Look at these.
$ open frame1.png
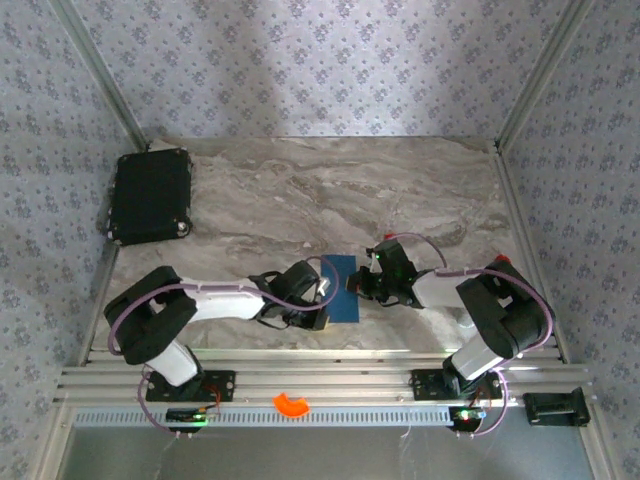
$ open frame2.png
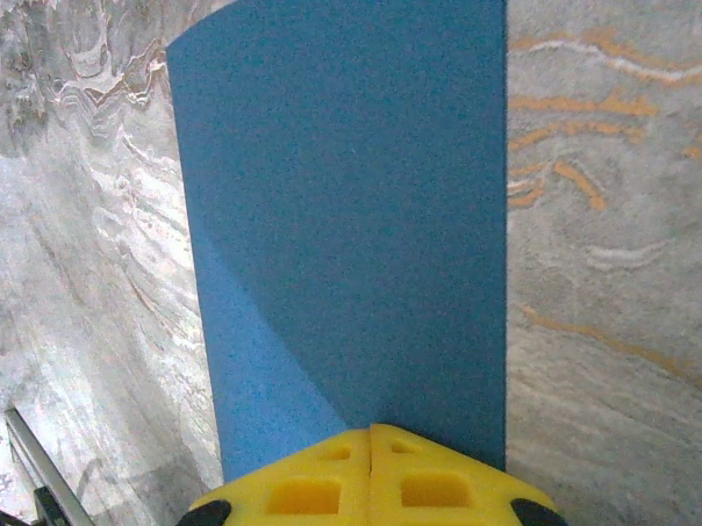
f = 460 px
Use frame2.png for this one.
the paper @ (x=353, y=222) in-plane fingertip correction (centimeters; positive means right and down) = -0.3, -4.4
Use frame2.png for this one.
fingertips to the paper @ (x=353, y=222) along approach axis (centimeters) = 1.6
